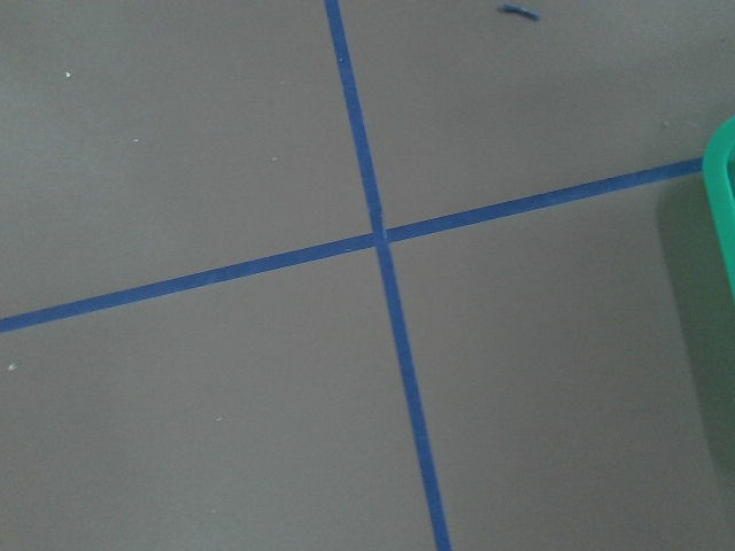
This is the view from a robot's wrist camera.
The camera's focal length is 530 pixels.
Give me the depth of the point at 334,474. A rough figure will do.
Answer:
14in
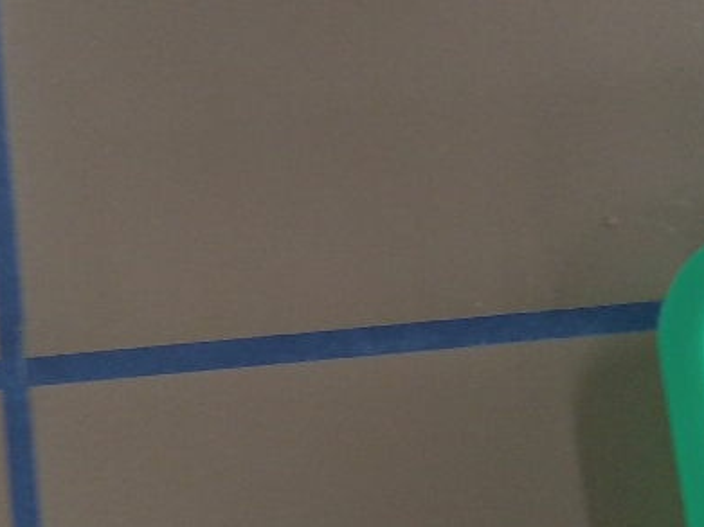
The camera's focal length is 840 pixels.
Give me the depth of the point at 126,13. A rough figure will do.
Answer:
12in
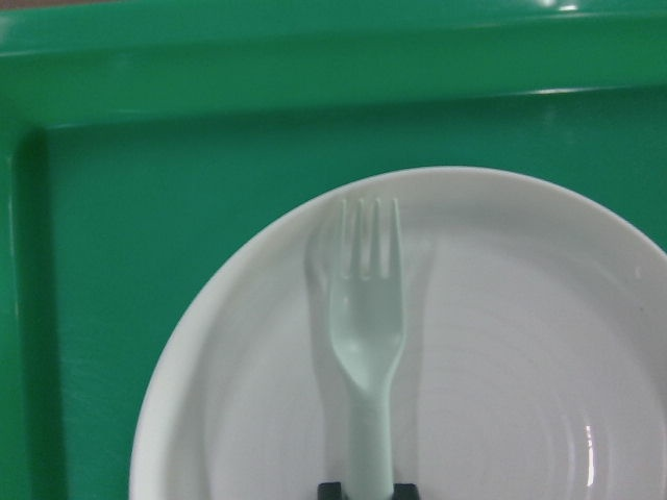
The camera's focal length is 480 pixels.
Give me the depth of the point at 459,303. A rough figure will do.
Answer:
6in
